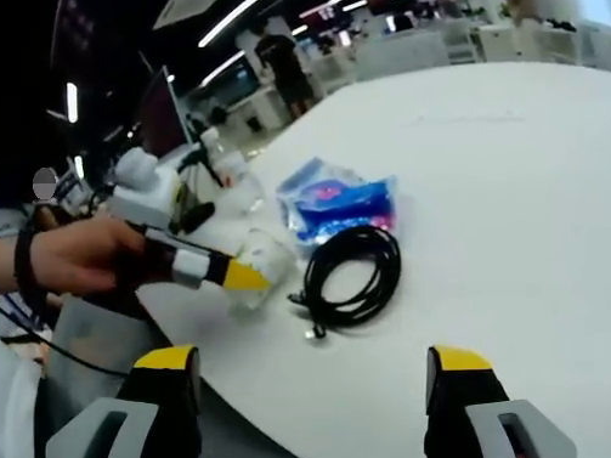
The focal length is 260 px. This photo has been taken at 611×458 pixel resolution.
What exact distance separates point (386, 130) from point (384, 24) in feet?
10.703

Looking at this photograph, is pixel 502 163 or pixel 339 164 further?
pixel 339 164

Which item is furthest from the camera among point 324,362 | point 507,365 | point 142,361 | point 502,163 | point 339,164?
point 339,164

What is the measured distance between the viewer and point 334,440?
0.479 ft

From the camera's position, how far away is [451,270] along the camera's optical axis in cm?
21.2

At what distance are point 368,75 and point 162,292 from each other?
118.7 cm

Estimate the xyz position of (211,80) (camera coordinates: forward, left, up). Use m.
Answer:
(4.122, 1.783, 2.854)

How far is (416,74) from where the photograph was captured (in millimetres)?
815

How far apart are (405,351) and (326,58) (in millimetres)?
2997

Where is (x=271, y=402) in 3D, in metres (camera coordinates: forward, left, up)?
(0.193, 0.031, -0.156)

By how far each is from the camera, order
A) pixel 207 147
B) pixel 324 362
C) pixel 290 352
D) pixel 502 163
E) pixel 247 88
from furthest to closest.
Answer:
1. pixel 247 88
2. pixel 207 147
3. pixel 502 163
4. pixel 290 352
5. pixel 324 362

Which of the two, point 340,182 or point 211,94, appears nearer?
point 340,182

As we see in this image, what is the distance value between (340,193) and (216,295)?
0.231 meters

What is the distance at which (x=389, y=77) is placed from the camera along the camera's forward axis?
0.941 metres

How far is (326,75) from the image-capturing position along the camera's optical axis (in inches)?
100.35

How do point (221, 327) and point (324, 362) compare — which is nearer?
point (324, 362)

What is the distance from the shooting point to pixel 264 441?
0.168 metres

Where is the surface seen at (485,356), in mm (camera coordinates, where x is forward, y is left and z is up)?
(141, -135, -95)

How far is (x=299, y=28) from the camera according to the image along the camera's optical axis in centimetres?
297.3

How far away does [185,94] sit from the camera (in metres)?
4.171

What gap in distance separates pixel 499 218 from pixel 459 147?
0.175 m

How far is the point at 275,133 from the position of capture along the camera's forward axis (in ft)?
13.271

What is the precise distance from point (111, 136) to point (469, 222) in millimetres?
5317
